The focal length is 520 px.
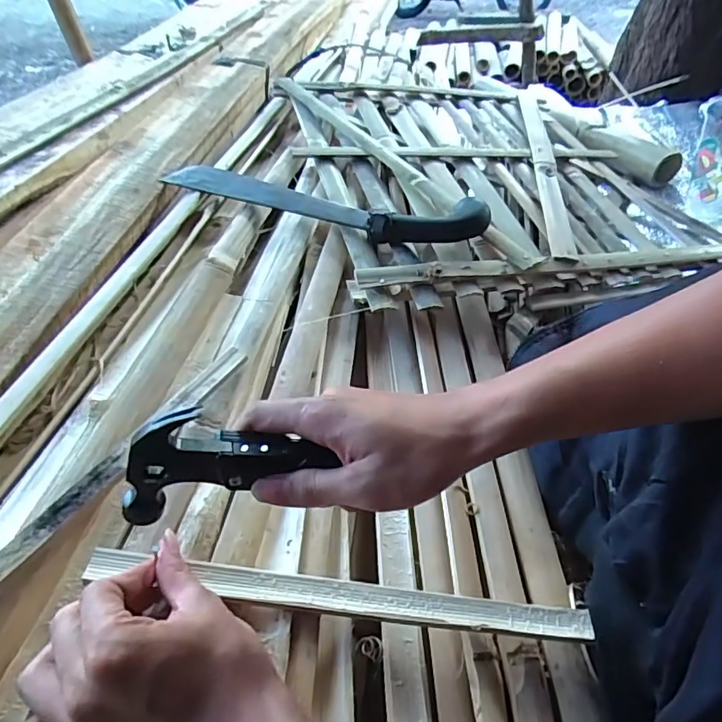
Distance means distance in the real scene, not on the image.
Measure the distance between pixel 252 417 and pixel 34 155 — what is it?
633mm

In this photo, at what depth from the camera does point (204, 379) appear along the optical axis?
416mm

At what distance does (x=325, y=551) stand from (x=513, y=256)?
1.226ft

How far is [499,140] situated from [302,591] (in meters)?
0.72

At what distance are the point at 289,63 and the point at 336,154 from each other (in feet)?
1.73

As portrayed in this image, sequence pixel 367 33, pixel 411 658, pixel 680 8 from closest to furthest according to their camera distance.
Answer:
pixel 411 658
pixel 680 8
pixel 367 33

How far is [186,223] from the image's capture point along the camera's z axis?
57.5 centimetres

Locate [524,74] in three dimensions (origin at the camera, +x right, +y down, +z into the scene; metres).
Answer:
(0.759, -1.328, 2.335)

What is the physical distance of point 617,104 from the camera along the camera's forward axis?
3.343 feet

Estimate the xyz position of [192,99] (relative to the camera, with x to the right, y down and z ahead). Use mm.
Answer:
(-250, -391, 772)

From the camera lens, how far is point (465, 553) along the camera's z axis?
392 mm

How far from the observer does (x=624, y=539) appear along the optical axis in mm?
342

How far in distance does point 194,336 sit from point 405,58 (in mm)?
863

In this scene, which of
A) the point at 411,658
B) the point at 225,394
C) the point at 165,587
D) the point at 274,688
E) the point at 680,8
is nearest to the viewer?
the point at 274,688

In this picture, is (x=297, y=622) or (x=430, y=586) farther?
(x=430, y=586)

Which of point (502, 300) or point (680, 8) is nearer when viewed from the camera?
point (502, 300)

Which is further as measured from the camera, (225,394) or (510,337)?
(510,337)

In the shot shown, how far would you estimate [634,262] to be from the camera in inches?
23.48

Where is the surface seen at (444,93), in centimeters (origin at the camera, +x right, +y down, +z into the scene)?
(13.9, -44.3, 84.0)

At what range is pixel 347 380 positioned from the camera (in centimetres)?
48.0

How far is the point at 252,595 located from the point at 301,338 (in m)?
0.22

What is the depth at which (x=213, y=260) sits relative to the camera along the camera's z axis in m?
0.52

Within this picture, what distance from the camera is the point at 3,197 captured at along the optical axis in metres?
0.62
